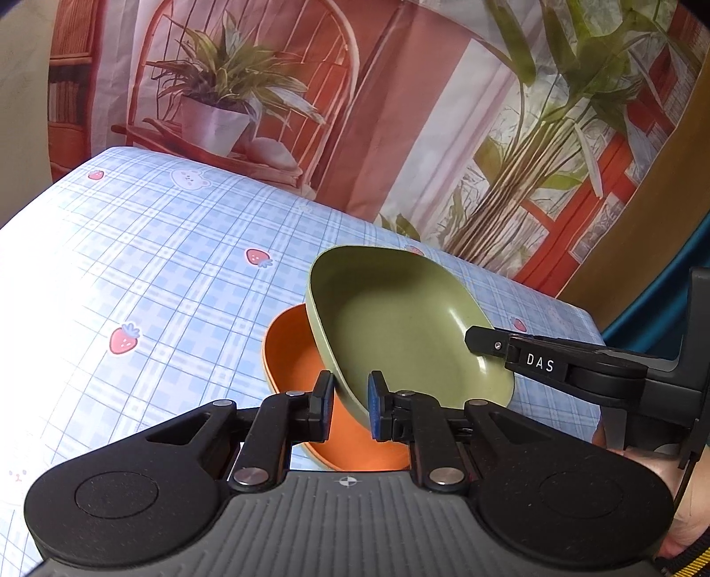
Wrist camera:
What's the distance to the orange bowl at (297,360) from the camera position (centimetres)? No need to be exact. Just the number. 26
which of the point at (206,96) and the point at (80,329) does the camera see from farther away point at (206,96)
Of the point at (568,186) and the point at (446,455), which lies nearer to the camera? point at (446,455)
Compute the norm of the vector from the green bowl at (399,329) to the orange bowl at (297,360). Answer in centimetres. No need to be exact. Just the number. 9
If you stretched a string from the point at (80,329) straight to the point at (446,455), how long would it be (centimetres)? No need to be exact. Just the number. 28
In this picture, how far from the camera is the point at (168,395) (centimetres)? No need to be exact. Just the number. 21
